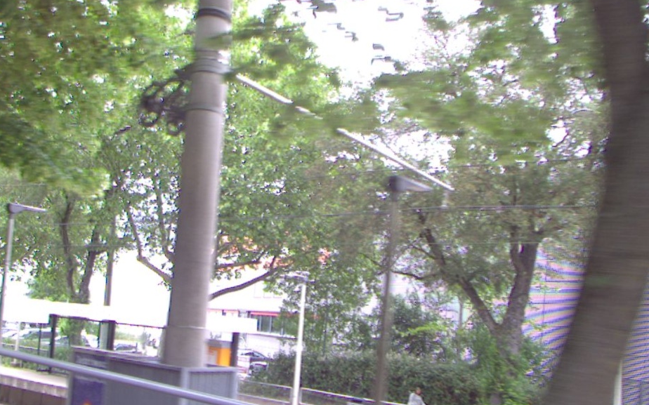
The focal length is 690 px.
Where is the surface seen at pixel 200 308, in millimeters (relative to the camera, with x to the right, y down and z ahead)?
(-1401, 1141, 7637)

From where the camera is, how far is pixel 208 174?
7.92 m

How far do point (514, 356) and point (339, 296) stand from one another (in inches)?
532

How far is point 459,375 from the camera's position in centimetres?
2878

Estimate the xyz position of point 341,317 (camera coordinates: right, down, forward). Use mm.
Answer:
(927, 6177, 38572)

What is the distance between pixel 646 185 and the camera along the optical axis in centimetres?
308

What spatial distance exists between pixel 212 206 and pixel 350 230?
15.8 meters

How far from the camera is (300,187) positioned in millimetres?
26535

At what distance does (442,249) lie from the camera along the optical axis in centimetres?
2442

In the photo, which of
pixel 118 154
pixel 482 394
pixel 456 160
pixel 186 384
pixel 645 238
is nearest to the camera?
pixel 645 238

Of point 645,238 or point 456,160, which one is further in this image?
point 456,160

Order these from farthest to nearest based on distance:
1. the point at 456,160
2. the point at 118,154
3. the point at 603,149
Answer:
the point at 118,154
the point at 456,160
the point at 603,149

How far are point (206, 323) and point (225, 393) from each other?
805 millimetres

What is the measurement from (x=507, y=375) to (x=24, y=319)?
17016mm

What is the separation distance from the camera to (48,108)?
23.6ft

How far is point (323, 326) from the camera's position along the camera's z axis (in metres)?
38.4

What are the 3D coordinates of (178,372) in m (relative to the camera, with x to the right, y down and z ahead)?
(-1.57, 1.75, 7.23)

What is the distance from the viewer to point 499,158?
6.44 meters

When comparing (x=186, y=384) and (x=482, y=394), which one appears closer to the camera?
(x=186, y=384)

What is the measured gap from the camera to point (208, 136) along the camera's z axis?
26.4 feet

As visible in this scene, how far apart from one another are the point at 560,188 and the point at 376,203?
5.62 meters

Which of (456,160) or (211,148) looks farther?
(211,148)

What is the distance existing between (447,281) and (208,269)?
65.1 feet
